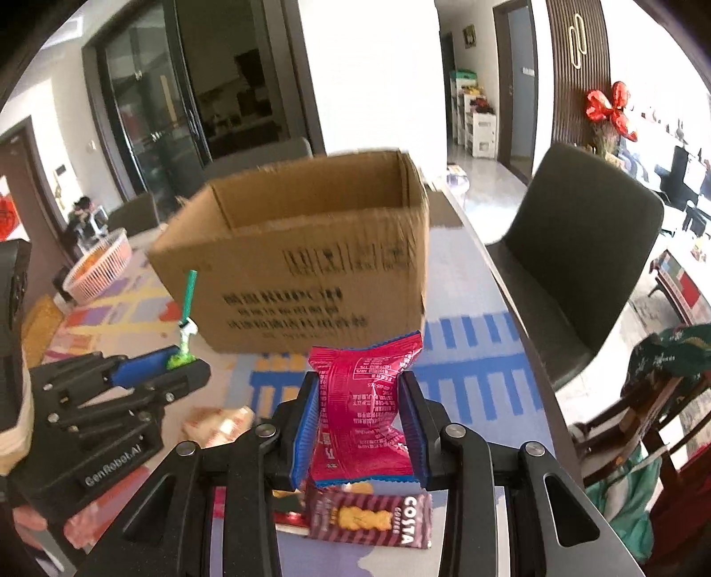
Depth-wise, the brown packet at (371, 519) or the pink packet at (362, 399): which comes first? Of the pink packet at (362, 399) and the brown packet at (371, 519), the one nearer the lens is the pink packet.
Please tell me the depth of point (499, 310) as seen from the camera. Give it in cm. Point (499, 310) has a depth from the camera of 27.7 cm.
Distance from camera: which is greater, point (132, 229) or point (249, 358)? Of the pair point (132, 229) and point (249, 358), the one farther out is point (132, 229).
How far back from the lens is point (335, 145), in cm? Point (335, 145) has a depth from the camera of 117.4 cm.
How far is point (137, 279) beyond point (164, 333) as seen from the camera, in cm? The distance from the camera to point (137, 279) exceeds that to point (164, 333) by 13.1 cm.
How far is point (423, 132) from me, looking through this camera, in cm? The estimated depth of point (423, 132) from the camera is 110.3 cm.
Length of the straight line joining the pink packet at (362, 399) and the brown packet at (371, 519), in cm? Taking depth into account, the pink packet at (362, 399) and the brown packet at (371, 519) are 11.9 cm apart.
